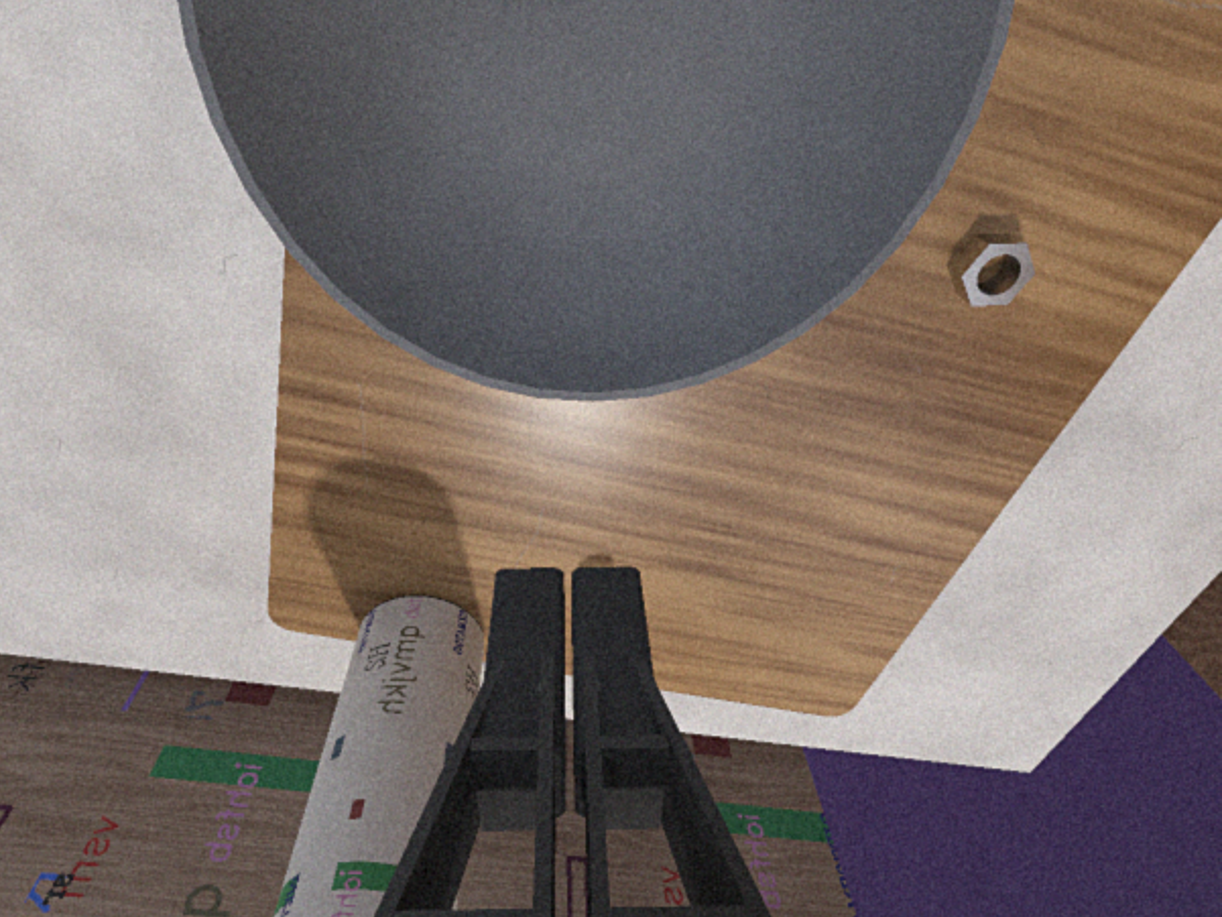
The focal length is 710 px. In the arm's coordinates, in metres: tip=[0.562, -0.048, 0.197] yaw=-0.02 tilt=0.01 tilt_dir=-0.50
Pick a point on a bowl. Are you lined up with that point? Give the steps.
Bowl: at (592, 145)
Spot straight below the gripper: (561, 296)
Offset right in the image ≈ 0.009 m
Offset up in the image ≈ 0.039 m
Image right, in the arm's axes = (cos(yaw), sin(yaw)) = (cos(-0.02), sin(-0.02)) = (1.000, -0.020)
Image up, in the arm's axes = (-sin(yaw), cos(yaw)) = (0.020, 1.000)
Move = offset right × image right + offset up × image up = 0.009 × (1.000, -0.020) + 0.039 × (0.020, 1.000) = (0.010, 0.039) m
Goal = tip + move = (0.562, -0.048) + (0.010, 0.039) = (0.572, -0.009) m
Length of the move = √(0.010² + 0.039²) = 0.040 m
Lined up (within 0.02 m)? 0.040 ≥ 0.02, so no
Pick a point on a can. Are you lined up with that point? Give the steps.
Can: at (381, 761)
Spot straight below the gripper: (561, 296)
Offset right in the image ≈ -0.060 m
Offset up in the image ≈ -0.133 m
Image right, in the arm's axes = (cos(yaw), sin(yaw)) = (cos(-0.02), sin(-0.02)) = (1.000, -0.020)
Image up, in the arm's axes = (-sin(yaw), cos(yaw)) = (0.020, 1.000)
Move = offset right × image right + offset up × image up = -0.060 × (1.000, -0.020) + (-0.133) × (0.020, 1.000) = (-0.063, -0.132) m
Goal = tip + move = (0.562, -0.048) + (-0.063, -0.132) = (0.499, -0.180) m
Length of the move = √((-0.063)² + (-0.132)²) = 0.146 m
Lined up (within 0.02 m)? 0.146 ≥ 0.02, so no
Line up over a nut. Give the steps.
Nut: at (1003, 279)
Spot straight below the gripper: (561, 296)
Offset right in the image ≈ 0.138 m
Offset up in the image ≈ -0.001 m
Image right, in the arm's axes = (cos(yaw), sin(yaw)) = (cos(-0.02), sin(-0.02)) = (1.000, -0.020)
Image up, in the arm's axes = (-sin(yaw), cos(yaw)) = (0.020, 1.000)
Move = offset right × image right + offset up × image up = 0.138 × (1.000, -0.020) + (-0.001) × (0.020, 1.000) = (0.138, -0.004) m
Goal = tip + move = (0.562, -0.048) + (0.138, -0.004) = (0.700, -0.052) m
Length of the move = √(0.138² + (-0.004)²) = 0.138 m
Lined up before the move (within 0.02 m)? 0.138 ≥ 0.02, so no
